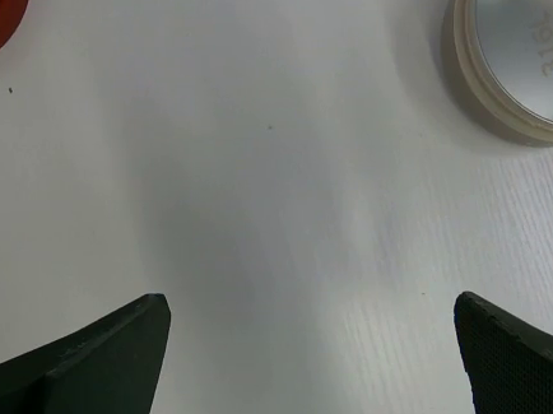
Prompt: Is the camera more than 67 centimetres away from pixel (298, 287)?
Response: No

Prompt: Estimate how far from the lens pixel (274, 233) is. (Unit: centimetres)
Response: 28.8 centimetres

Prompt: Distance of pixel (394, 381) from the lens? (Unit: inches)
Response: 11.2 inches

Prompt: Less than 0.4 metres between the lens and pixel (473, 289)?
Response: Yes

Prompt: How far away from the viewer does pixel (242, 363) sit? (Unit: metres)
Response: 0.290 metres

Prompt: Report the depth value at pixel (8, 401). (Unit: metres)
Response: 0.074 metres

